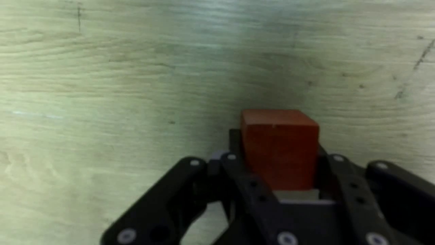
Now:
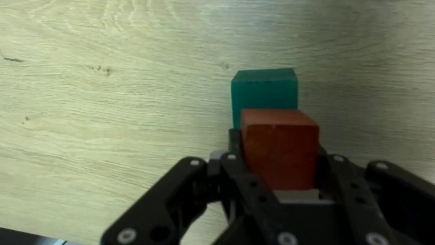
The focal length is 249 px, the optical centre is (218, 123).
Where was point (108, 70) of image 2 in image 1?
out of view
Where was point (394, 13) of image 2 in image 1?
hidden
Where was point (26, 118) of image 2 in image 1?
out of view
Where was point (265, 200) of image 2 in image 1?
on the gripper
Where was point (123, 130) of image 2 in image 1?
out of view
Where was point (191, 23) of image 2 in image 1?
[73, 183]
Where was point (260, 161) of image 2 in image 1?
moved
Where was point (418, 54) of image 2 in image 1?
hidden
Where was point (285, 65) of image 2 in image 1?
hidden
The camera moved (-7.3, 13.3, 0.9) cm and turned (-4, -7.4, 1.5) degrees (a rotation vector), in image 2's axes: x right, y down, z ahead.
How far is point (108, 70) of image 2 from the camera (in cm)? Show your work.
Match in image 1: out of view, so can't triangulate
Depth by eye ≈ 26.5 cm
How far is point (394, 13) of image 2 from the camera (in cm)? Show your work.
Match in image 1: hidden, so can't triangulate
Depth by eye ≈ 19.9 cm
